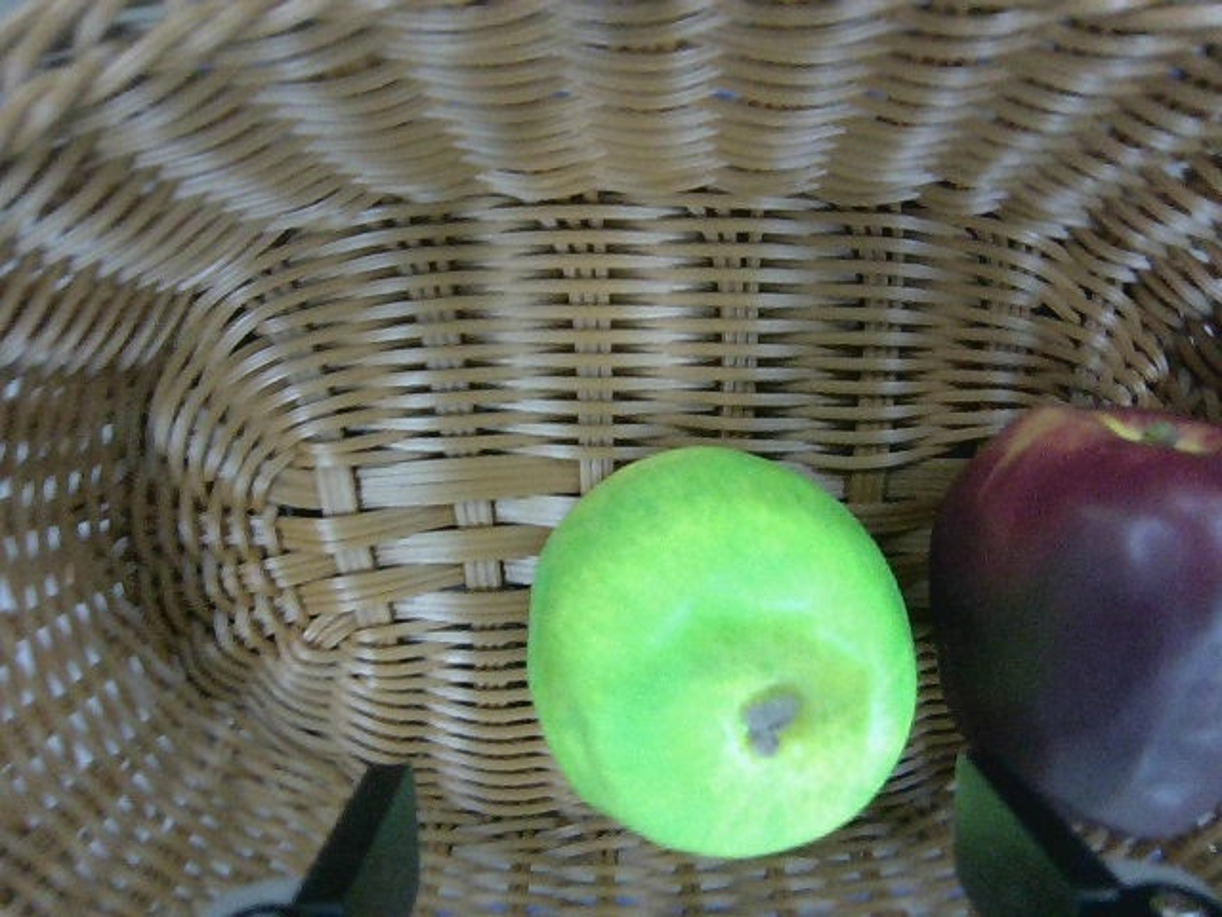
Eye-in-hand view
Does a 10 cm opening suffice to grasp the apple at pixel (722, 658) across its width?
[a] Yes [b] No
[a]
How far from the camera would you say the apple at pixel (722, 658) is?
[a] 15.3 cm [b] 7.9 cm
[a]
